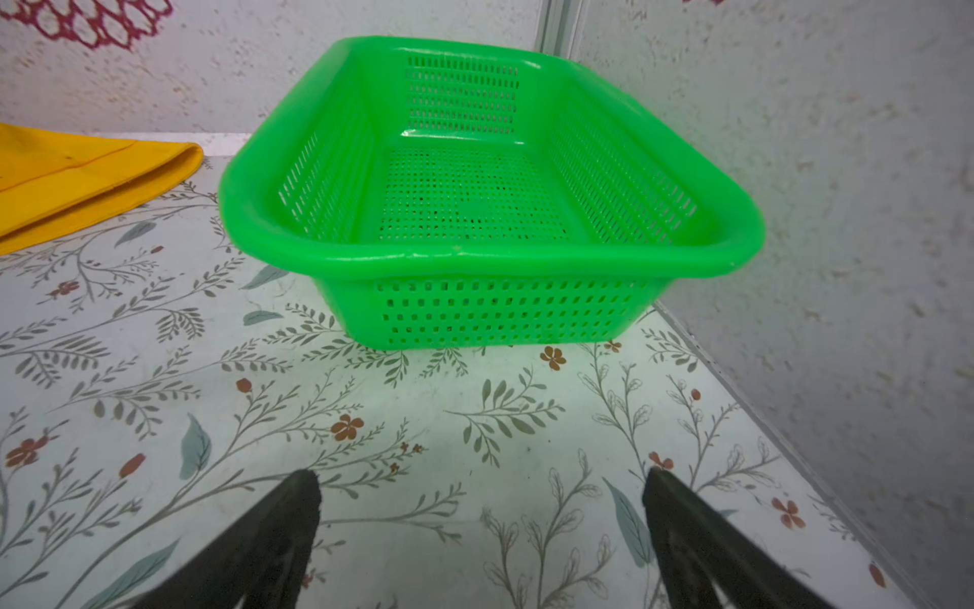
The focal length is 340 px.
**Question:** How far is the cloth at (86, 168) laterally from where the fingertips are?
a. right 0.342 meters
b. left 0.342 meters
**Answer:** b

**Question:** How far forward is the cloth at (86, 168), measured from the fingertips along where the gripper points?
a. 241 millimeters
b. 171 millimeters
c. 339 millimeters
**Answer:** a

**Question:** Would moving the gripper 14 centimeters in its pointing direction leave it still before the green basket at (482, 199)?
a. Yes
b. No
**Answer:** a

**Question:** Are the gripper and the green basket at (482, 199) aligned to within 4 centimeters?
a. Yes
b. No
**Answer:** a

